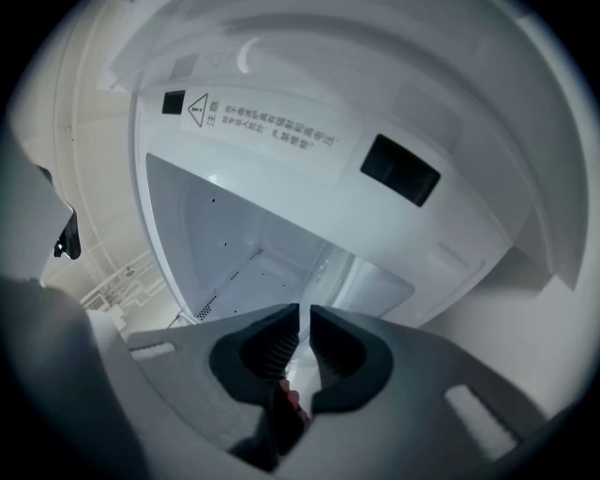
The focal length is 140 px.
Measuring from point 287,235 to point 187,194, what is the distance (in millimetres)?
256

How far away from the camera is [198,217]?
149mm

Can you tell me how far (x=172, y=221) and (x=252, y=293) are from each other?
23.7 cm

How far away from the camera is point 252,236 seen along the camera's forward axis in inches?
13.27

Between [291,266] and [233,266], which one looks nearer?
[233,266]

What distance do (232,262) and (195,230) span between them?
0.164 meters

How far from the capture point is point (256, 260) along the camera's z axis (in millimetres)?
364

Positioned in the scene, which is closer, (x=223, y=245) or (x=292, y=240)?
(x=223, y=245)

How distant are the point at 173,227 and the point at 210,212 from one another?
0.059 meters

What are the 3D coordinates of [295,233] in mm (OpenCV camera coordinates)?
(-18, -5, 349)

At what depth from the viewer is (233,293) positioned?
0.271m

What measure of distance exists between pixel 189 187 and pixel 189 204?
0.068ft

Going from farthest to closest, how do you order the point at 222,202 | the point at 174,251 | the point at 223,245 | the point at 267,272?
the point at 267,272 > the point at 223,245 > the point at 222,202 > the point at 174,251

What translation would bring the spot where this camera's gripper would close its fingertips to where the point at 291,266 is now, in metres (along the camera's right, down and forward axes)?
(-0.026, 0.033, 0.284)

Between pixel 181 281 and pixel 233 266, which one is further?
pixel 233 266

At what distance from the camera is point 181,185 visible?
0.105 metres

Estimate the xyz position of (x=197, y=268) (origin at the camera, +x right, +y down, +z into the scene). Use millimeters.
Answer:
(-159, 49, 181)

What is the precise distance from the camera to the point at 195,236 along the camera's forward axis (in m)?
0.157

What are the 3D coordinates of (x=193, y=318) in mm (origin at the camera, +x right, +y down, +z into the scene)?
(-197, 148, 196)

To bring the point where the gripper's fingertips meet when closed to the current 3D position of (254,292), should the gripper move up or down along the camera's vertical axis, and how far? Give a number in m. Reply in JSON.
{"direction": "down", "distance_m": 0.077}

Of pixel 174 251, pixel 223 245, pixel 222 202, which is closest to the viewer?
pixel 174 251

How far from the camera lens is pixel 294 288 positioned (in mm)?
353

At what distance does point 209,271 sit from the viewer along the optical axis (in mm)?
218

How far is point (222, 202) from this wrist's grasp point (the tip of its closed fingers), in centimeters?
16.9

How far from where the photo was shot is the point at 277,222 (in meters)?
0.343

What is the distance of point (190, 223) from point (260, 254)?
248mm
